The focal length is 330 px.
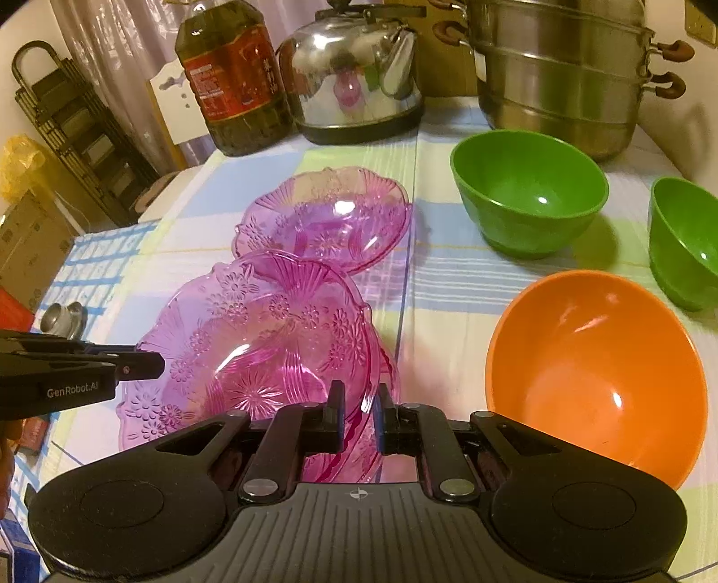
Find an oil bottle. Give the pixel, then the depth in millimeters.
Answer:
(234, 76), 412 millimeters

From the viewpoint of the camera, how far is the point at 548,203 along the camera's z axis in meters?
0.300

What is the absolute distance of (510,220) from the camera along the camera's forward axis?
23.5cm

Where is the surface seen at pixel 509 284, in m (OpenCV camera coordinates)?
(0.138, -0.022, 0.277)

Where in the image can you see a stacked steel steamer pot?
(561, 76)

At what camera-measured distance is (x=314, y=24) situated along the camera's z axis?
38.6 cm

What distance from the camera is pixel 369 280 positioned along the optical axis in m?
0.315

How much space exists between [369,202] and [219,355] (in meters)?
0.237

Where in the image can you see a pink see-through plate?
(251, 337)

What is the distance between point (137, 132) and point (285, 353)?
7.487 ft

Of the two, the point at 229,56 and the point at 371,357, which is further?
the point at 229,56

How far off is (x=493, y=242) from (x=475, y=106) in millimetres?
376

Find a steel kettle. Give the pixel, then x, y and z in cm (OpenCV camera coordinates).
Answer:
[355,76], at (0.0, -33.3, 39.7)

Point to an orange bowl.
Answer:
[597,372]

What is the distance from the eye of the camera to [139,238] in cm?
100.6

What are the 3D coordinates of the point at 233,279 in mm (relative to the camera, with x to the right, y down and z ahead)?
(-82, -20, 216)

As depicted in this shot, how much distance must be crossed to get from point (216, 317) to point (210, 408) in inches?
2.44

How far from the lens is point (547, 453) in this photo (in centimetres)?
6.7

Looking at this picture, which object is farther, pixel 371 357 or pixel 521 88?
pixel 521 88

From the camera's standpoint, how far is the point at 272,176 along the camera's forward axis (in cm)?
46.8

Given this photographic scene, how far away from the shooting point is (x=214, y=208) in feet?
1.473

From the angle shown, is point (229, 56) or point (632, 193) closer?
point (632, 193)
